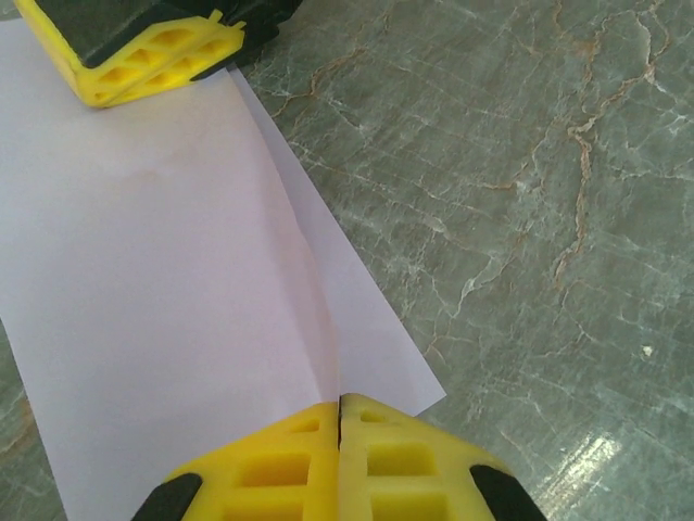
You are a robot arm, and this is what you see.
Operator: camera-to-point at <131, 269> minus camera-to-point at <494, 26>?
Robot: Roughly -51 millimeters.
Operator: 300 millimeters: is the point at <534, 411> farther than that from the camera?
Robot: Nope.
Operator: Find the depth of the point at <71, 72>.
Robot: Roughly 118 millimeters.
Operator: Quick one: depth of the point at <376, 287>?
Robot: Roughly 131 millimeters.
